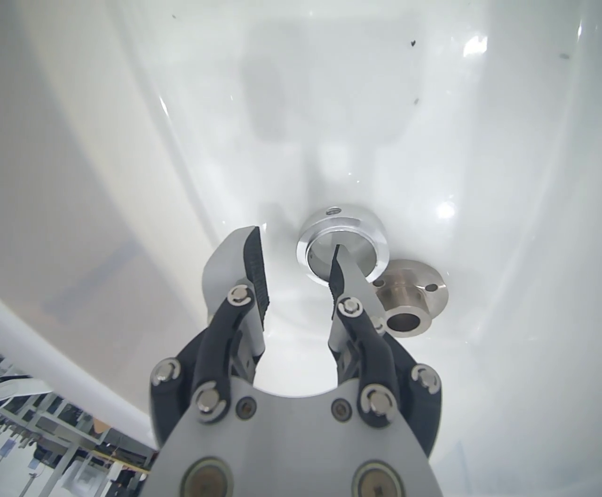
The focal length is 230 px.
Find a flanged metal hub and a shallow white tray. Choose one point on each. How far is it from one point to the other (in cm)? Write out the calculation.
Flanged metal hub: at (411, 301), depth ≈ 12.0 cm
Shallow white tray: at (187, 117), depth ≈ 10.4 cm
Offset across the image ≈ 14.6 cm
Depth offset = 12.0 − 10.4 = 1.6 cm
Total distance = √(offset across the image² + depth offset²) = √(14.6² + 1.6²) = 14.7 cm
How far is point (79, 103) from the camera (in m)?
0.107
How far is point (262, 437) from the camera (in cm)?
5.1
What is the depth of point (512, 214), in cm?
10.4
